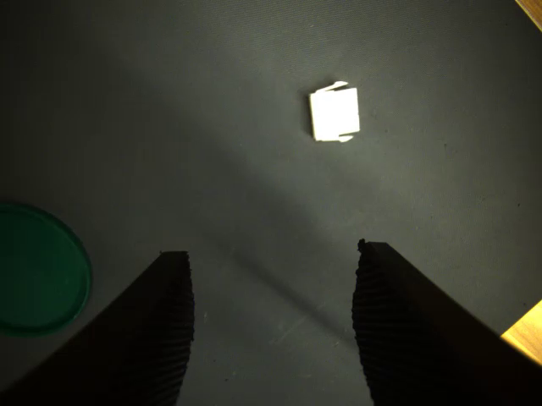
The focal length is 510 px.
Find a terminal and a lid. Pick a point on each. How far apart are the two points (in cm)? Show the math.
Terminal: pixel (334, 114), depth ≈ 25.5 cm
Lid: pixel (34, 271), depth ≈ 27.1 cm
Gap across the image ≈ 17.4 cm
Depth gap = 27.1 − 25.5 = 1.6 cm
Straight-line distance = √(gap across the image² + depth gap²) = √(17.4² + 1.6²) = 17.5 cm
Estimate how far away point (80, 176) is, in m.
0.26
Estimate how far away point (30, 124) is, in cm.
25.1
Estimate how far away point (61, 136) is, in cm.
25.3
